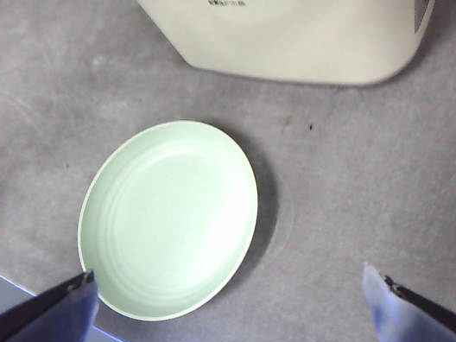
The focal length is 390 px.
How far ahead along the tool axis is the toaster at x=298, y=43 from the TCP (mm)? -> 223 mm.
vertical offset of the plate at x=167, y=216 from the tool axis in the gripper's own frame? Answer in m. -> 0.080 m down.
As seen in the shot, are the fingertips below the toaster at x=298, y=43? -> Yes.
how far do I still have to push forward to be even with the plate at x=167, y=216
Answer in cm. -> 25.0 cm.
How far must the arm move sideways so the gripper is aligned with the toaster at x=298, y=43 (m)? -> 0.051 m to the right.
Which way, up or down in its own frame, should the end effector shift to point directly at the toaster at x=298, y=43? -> Up.
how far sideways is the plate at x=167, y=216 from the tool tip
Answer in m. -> 0.068 m to the left.
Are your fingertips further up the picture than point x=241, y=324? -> Yes.
